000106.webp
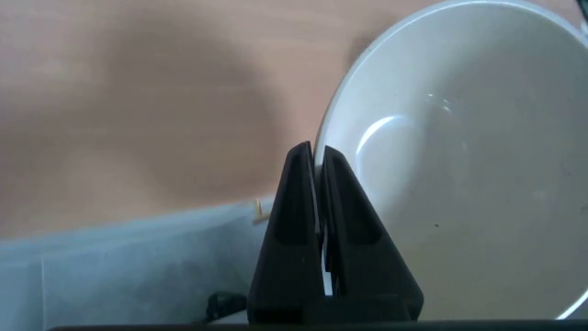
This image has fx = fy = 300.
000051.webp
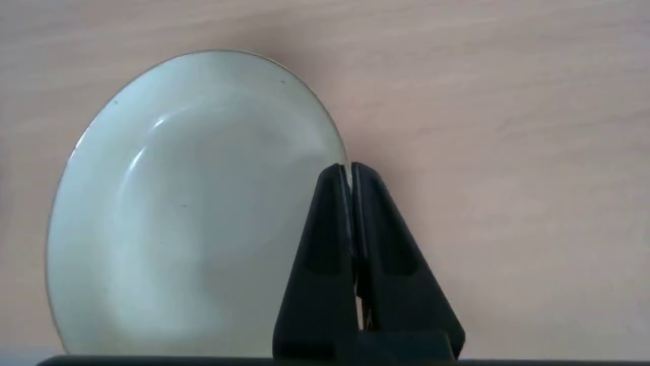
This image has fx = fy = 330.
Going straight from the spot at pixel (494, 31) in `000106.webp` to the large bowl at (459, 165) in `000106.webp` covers 70 mm.
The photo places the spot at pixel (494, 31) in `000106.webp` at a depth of 132 mm.
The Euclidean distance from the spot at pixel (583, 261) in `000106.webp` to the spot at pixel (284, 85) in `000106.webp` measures 213 mm.
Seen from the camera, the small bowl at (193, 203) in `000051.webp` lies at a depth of 163 mm.
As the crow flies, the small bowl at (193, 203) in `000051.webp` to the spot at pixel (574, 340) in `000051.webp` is 179 mm.
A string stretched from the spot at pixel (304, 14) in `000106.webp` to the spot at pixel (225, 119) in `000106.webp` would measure 150 mm.
